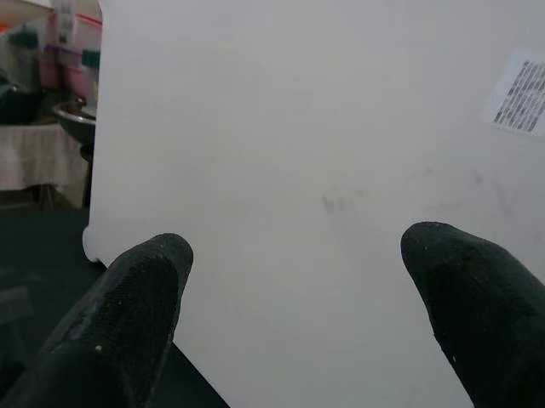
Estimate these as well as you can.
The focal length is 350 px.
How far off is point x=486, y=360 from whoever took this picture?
0.067 metres.
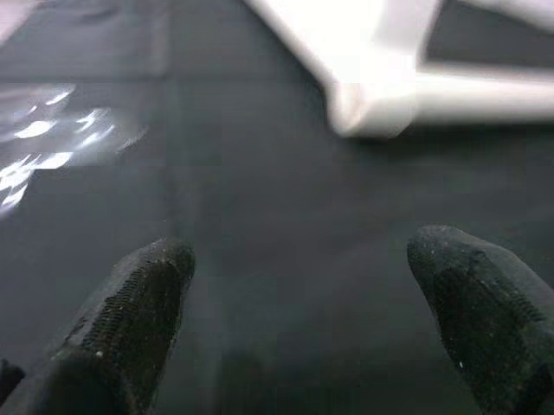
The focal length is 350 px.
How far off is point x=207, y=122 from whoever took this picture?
0.302 metres.
